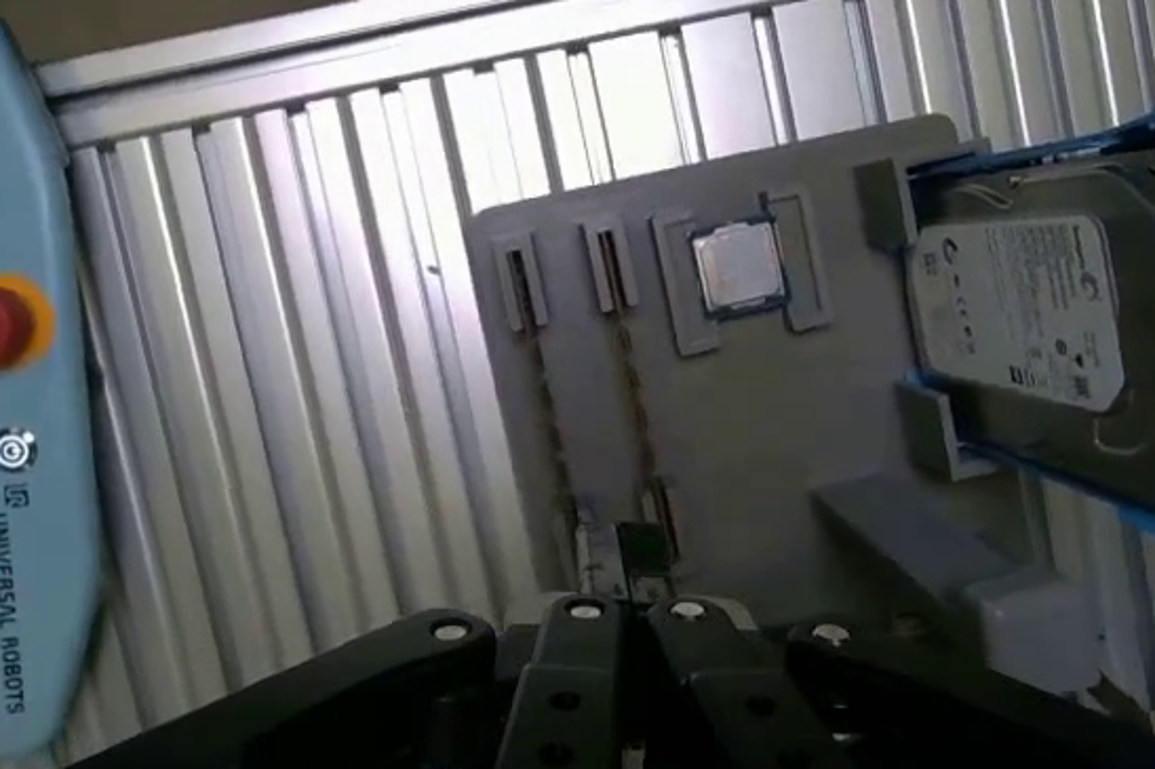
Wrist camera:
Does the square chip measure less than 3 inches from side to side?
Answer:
yes
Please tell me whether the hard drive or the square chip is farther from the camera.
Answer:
the square chip
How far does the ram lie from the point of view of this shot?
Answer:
The ram sits about 13.5 inches away.
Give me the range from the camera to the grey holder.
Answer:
Roughly 13.7 inches from the viewpoint.
